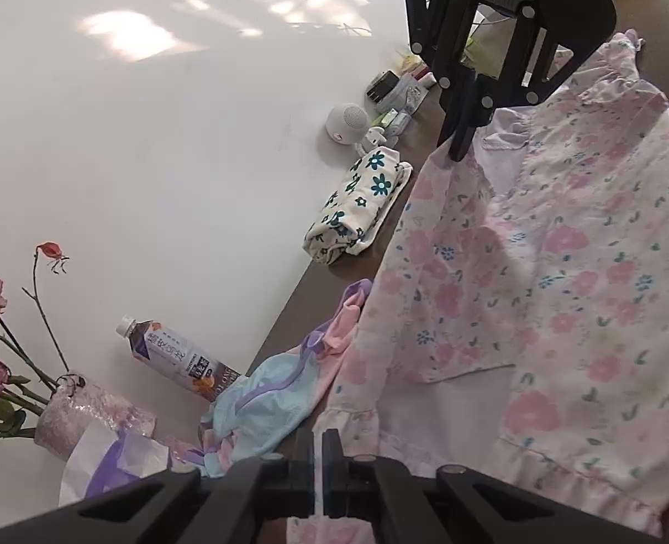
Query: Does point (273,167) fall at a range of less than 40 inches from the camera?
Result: yep
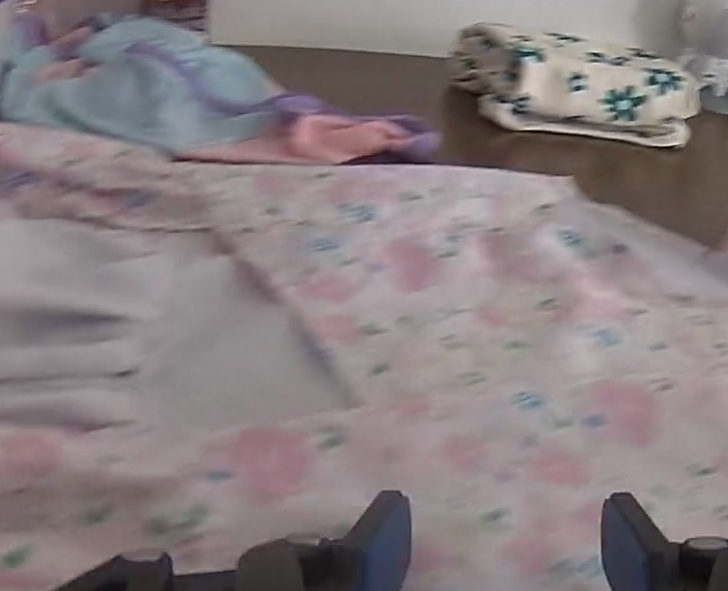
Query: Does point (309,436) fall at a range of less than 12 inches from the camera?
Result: yep
